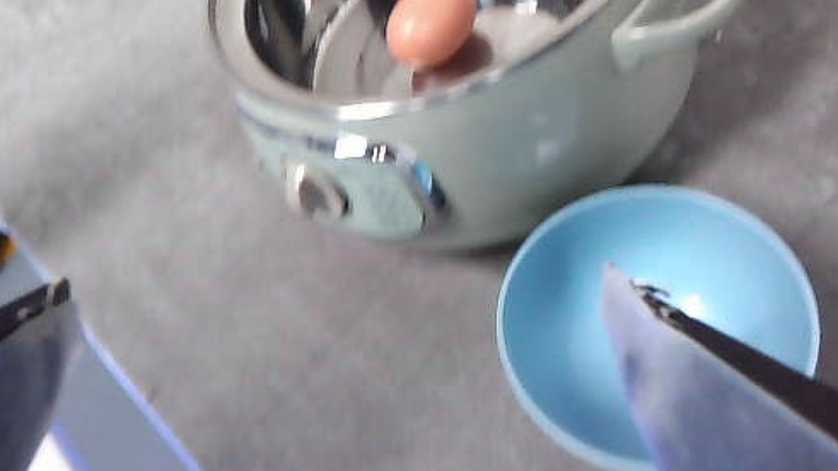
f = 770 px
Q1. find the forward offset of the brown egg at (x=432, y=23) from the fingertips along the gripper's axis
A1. Something like 300 millimeters.

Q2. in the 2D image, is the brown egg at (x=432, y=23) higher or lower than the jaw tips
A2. The brown egg at (x=432, y=23) is higher in the 2D image.

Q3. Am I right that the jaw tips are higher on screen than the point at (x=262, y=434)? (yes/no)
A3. Yes.

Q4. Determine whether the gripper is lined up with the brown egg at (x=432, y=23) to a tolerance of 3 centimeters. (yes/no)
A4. No.

